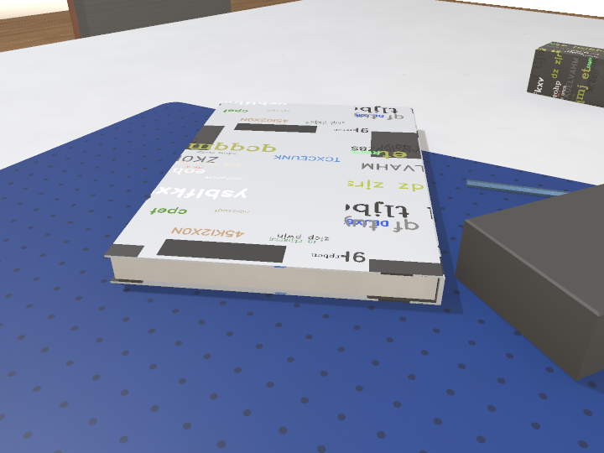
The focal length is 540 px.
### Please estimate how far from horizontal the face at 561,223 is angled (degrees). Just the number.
0

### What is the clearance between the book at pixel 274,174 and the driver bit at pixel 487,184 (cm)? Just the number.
2.6

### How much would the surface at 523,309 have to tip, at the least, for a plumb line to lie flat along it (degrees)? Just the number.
0

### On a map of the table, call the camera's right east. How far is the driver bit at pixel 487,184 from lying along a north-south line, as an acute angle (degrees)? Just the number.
73

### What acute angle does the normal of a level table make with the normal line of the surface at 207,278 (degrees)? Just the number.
90

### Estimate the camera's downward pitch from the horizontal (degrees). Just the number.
31

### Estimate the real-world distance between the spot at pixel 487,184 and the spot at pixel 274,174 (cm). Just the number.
12.6

